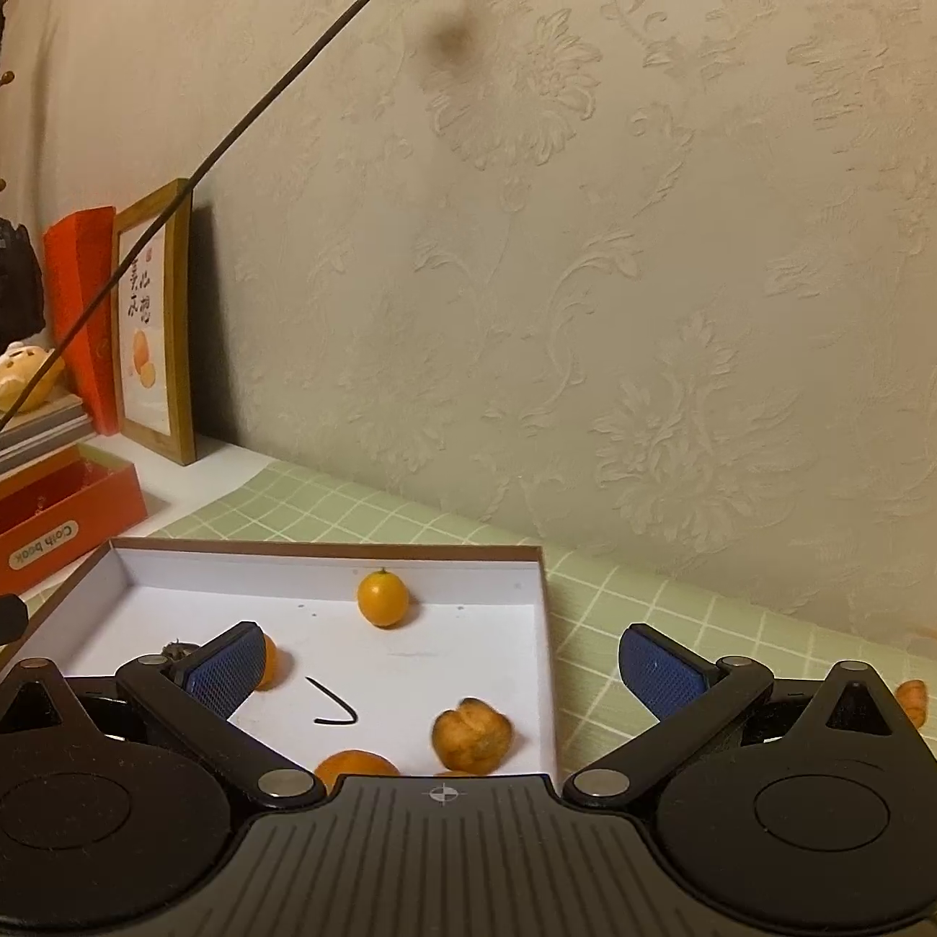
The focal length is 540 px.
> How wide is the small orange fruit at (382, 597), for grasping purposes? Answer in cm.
Somewhere near 3.7 cm.
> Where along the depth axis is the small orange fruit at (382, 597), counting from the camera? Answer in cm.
The small orange fruit at (382, 597) sits about 32.3 cm away.
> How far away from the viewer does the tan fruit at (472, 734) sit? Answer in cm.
About 22.7 cm from the camera.
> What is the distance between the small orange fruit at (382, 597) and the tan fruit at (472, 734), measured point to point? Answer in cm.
They're about 11.8 cm apart.
